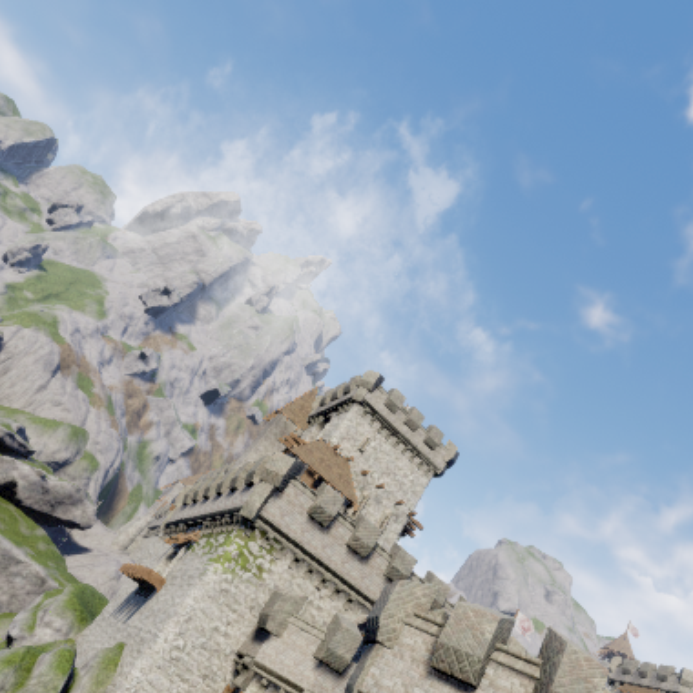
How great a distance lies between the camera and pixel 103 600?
5261 centimetres

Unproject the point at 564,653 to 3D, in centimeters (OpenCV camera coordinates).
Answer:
(535, 763, 1301)

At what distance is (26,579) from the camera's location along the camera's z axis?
56.0 m

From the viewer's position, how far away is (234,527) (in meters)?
31.0

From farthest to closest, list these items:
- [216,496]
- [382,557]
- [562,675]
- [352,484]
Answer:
[352,484], [216,496], [382,557], [562,675]

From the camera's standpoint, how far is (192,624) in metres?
28.4

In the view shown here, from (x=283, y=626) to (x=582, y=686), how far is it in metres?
18.0

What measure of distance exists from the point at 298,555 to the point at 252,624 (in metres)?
4.04

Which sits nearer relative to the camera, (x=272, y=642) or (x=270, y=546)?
(x=272, y=642)

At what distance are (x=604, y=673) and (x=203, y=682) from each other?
2136 centimetres

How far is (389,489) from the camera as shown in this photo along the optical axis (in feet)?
161

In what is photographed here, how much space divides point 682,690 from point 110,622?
6038cm

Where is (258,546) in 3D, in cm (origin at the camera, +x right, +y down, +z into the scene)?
(-449, 1078, 3088)

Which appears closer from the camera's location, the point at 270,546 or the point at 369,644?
the point at 369,644

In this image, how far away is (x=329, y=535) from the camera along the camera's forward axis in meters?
32.4

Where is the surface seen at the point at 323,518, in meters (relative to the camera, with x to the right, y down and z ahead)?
(-1.12, 9.81, 32.12)

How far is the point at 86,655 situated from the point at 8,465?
34.3 metres

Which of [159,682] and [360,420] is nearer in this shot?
[159,682]

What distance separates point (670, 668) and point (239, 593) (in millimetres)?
59147

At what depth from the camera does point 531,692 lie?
13.2m

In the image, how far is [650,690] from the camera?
6087cm

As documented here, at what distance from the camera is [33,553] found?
194 ft

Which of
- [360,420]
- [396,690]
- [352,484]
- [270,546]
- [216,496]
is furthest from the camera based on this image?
[360,420]
